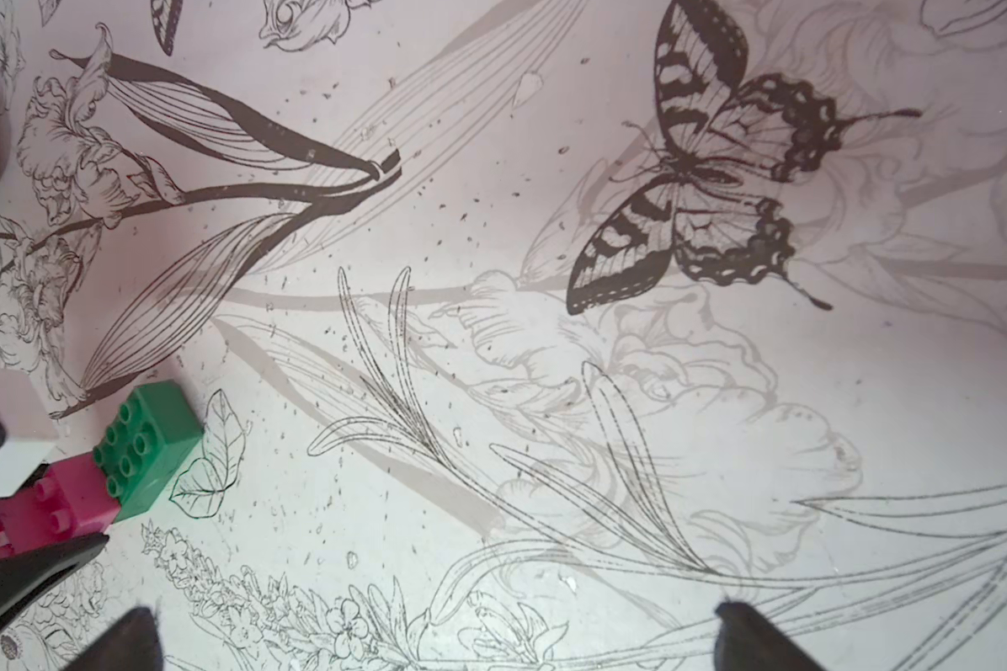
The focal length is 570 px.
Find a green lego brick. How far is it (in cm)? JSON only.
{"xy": [155, 430], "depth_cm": 25.4}
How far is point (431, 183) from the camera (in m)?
0.199
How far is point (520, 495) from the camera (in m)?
0.186
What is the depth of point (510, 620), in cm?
19.0
